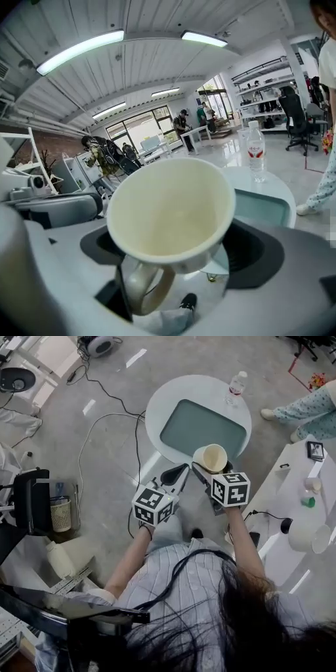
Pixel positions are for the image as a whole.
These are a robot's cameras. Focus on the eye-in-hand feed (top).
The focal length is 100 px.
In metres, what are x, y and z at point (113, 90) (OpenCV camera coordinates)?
(-1.665, -2.308, 2.323)

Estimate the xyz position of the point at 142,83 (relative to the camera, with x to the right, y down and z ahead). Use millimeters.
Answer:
(-884, -2759, 2641)

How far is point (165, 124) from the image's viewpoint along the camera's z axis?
16.350 ft

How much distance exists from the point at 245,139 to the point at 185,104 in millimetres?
3830

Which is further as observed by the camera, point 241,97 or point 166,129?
point 166,129

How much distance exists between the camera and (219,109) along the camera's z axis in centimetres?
484.1

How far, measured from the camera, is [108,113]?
12.081 feet

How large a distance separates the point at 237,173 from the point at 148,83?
3808mm

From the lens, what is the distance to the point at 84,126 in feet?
11.207

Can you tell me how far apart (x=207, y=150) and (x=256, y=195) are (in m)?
3.056

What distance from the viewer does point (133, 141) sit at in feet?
15.745

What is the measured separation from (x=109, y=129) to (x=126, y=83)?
104.84 inches

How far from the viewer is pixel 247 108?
2288 millimetres

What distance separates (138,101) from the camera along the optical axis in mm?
3893

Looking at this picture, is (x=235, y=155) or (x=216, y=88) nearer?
(x=235, y=155)

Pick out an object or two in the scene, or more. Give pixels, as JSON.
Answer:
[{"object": "empty cup", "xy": [171, 213]}]

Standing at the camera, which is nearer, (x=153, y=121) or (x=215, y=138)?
(x=215, y=138)

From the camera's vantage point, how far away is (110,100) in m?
2.506
